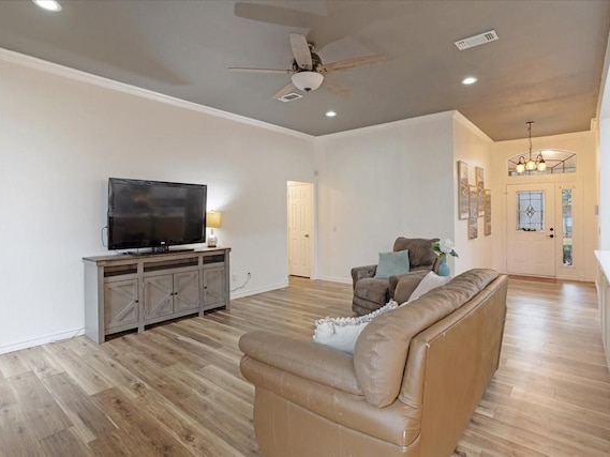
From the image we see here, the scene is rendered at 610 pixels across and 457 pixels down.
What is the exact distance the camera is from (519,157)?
25.7 feet

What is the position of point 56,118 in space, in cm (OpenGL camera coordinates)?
(-273, 121, -377)

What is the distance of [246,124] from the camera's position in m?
5.88

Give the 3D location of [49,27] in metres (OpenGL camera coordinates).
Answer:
(-2.21, 1.75, -2.97)

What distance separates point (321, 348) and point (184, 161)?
4.11m

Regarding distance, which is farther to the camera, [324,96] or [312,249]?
[312,249]

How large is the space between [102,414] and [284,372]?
5.29 ft

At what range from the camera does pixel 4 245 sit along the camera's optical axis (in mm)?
3453

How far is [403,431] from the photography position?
1331 millimetres

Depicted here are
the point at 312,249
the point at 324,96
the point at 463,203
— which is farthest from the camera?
the point at 312,249

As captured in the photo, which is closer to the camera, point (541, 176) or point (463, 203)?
point (463, 203)

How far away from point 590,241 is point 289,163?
6.28 meters

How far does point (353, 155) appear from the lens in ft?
22.4

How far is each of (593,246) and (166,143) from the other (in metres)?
8.16

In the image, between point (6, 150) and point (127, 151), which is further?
point (127, 151)

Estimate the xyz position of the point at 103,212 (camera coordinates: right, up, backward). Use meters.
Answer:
(-2.44, 0.19, -4.16)

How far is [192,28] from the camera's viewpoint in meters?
3.00

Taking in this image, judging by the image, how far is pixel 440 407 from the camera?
160 centimetres

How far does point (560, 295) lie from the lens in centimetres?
574

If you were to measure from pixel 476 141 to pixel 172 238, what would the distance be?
5.94 m

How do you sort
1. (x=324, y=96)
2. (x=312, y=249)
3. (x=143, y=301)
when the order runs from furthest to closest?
(x=312, y=249), (x=324, y=96), (x=143, y=301)

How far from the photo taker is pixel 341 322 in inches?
70.1

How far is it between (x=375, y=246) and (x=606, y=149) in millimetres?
3555
